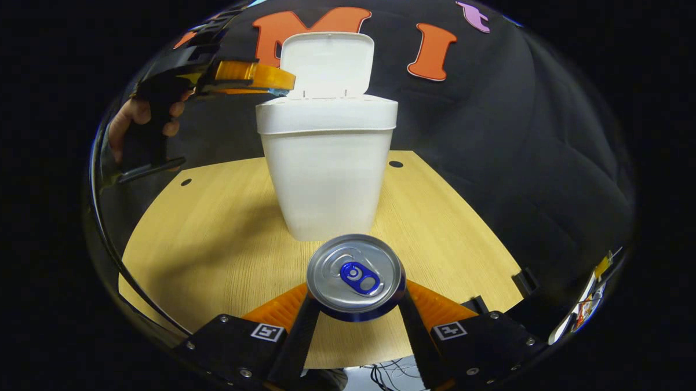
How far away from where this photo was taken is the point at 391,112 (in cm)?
18.4

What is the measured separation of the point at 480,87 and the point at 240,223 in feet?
2.909

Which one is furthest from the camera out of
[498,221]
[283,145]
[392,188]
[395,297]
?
[498,221]

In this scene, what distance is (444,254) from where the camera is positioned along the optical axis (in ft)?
0.948

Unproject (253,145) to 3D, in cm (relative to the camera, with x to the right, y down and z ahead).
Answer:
(-34.2, -21.0, 58.7)

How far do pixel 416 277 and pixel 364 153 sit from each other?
22.4 centimetres

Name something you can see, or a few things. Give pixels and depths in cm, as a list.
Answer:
- pop can [356,278]: 10.6 cm
- worktop [204,245]: 27.3 cm

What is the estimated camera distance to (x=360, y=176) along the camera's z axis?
0.239 m

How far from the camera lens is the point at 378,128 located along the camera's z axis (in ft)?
0.632

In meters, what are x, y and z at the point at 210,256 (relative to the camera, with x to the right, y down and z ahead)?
(-0.257, 0.123, 0.256)

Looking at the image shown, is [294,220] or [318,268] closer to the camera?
[318,268]

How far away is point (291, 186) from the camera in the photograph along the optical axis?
235 mm

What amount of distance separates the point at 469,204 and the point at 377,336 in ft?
2.812

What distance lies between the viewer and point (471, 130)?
578 mm

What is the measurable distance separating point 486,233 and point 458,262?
0.474ft

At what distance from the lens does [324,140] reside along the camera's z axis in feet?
0.640

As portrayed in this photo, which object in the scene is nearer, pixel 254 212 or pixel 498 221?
pixel 254 212

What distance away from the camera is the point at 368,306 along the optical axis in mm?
93
